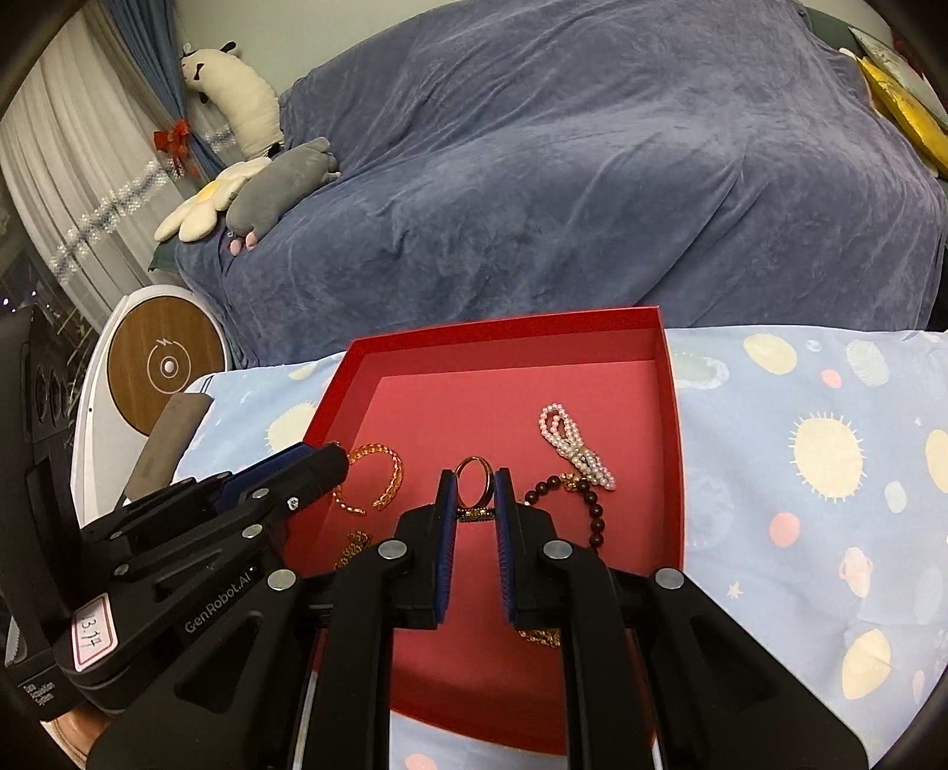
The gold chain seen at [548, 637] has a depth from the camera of 153 millimetres.
